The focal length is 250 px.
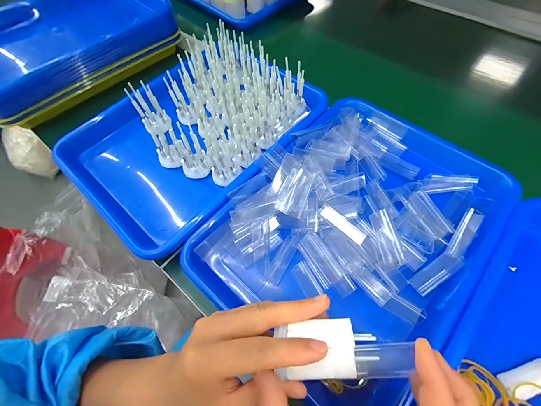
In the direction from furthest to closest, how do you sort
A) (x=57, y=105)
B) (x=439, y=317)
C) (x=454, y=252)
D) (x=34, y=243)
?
(x=34, y=243) > (x=57, y=105) > (x=454, y=252) > (x=439, y=317)

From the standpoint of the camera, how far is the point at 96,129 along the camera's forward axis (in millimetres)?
352

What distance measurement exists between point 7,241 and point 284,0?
0.826 m

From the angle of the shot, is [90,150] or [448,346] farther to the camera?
[90,150]

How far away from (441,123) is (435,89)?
17.9 centimetres

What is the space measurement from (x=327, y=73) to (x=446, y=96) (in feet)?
2.092

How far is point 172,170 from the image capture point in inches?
13.42

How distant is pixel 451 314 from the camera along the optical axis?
231mm

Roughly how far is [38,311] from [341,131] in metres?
0.769

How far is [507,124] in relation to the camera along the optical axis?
1.187 m

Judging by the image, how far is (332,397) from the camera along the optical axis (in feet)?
0.763

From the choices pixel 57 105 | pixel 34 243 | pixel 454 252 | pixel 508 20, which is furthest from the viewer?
pixel 508 20

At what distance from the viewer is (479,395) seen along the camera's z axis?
0.206m

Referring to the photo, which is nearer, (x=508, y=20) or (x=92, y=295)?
(x=92, y=295)

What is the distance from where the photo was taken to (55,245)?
65.3 centimetres

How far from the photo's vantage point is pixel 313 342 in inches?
6.52

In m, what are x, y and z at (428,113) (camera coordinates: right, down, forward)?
(0.874, -0.494, 1.398)

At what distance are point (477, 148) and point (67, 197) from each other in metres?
1.837

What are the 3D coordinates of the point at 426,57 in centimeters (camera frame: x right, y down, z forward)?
(81.3, -75.7, 132.2)

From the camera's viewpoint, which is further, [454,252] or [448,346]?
[454,252]

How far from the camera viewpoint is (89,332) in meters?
0.272

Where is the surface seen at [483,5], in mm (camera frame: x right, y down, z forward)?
(983, -909, 1167)

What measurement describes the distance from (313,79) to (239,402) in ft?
4.986
